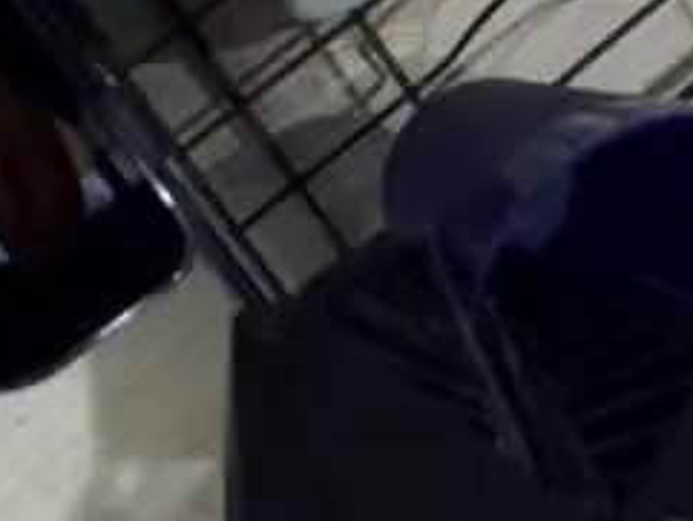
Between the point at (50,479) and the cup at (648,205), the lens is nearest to the cup at (648,205).
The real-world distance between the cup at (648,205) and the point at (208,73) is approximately 13.5 cm.
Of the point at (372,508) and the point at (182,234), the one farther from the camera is the point at (182,234).
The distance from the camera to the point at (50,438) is 29.7 cm.
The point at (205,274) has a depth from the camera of 30.9 cm.
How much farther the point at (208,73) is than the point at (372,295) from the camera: 13.5 cm.
